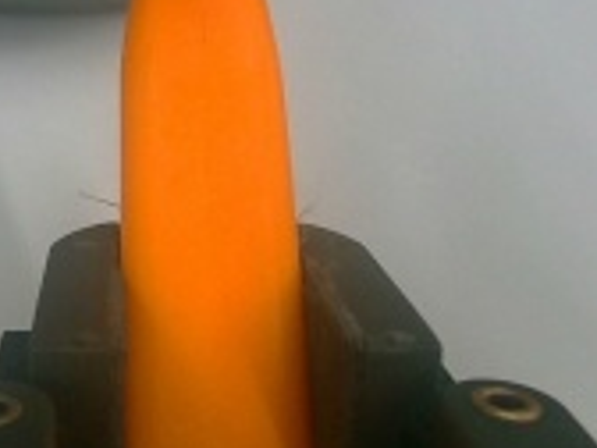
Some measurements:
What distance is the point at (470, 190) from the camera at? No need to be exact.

The depth is 26cm.

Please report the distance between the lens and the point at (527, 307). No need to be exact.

Estimated at 25cm.

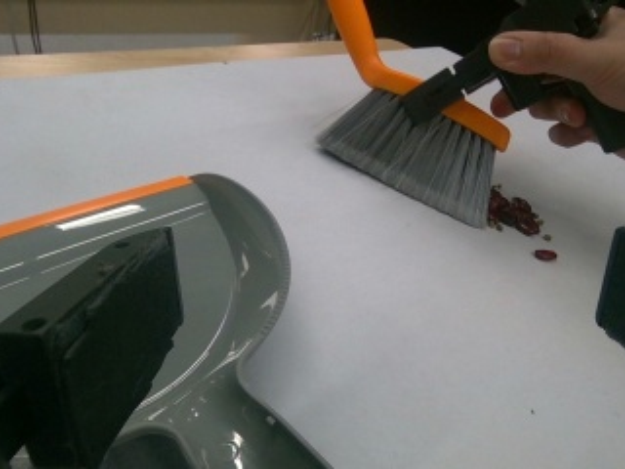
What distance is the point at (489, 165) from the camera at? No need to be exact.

The depth is 30cm.

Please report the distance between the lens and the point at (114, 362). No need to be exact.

Estimated at 7cm.

